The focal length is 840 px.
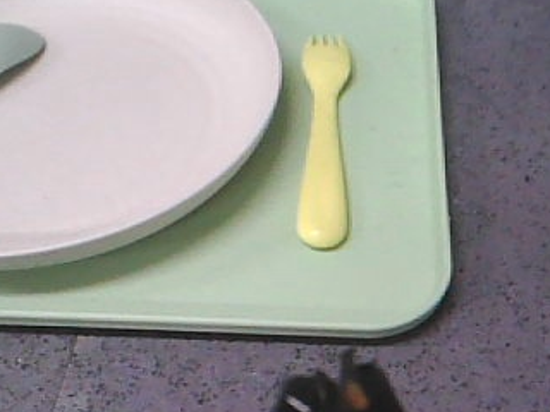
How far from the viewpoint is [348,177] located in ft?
1.279

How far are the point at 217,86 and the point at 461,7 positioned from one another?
156 mm

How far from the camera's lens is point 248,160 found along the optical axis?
1.314 feet

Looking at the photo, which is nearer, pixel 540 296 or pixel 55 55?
pixel 540 296

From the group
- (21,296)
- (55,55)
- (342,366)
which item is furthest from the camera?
(55,55)

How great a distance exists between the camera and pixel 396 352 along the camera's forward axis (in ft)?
1.066

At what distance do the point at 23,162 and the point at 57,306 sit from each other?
0.090 meters

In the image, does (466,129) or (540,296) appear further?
(466,129)

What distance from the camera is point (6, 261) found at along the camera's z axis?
0.327 m

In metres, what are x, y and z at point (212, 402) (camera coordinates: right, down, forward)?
(-0.023, 0.072, 0.314)

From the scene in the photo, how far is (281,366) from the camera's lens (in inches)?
12.72

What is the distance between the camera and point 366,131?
41.2cm

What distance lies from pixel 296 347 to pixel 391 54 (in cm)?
19.3

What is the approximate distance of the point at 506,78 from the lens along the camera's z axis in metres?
0.441

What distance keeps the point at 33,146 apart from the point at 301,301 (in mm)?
158

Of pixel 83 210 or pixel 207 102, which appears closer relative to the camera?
pixel 83 210

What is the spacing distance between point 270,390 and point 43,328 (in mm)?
95

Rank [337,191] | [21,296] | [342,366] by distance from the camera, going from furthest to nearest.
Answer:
[337,191] → [21,296] → [342,366]

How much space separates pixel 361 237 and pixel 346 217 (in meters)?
0.012

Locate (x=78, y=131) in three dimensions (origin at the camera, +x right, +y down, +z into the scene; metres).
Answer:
(-0.095, -0.036, 0.417)

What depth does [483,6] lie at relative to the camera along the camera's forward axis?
48.9 centimetres

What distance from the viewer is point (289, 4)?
1.609ft

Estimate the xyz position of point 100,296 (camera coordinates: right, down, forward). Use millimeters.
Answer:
(-70, 36, 347)
